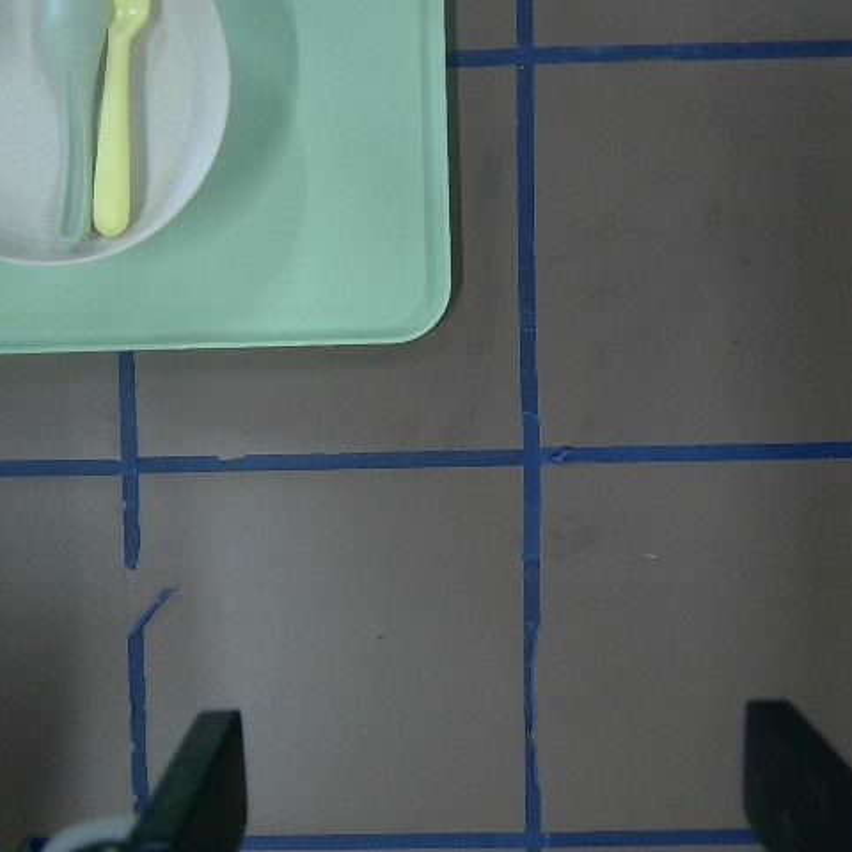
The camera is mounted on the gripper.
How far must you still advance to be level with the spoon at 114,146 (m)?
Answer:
Estimated 0.330 metres.
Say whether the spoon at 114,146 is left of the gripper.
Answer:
Yes.
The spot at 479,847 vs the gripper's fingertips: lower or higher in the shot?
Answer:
The spot at 479,847 is lower in the shot.
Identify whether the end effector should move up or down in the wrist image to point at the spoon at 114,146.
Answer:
Shift up, then it points at the spoon at 114,146.
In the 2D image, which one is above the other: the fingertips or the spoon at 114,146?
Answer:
The spoon at 114,146 appears above the fingertips in the 2D image.
